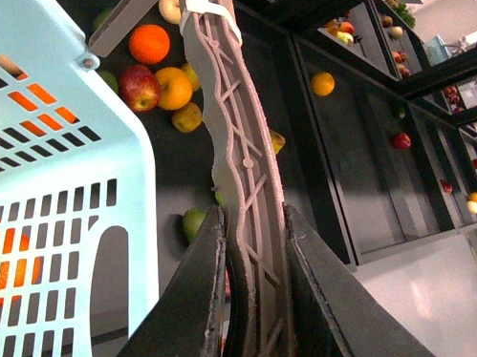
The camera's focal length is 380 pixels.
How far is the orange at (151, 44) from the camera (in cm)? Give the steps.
Real size ~ 7.6 cm
Opposite edges: (129, 44), (169, 44)
Apparent size = 169 - 129 = 40 px
Distance from the camera = focal length * real size / apparent size = 380 * 7.6 / 40 = 72.2 cm
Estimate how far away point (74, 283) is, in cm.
27.2
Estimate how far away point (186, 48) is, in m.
0.126
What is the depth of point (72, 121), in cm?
29.9
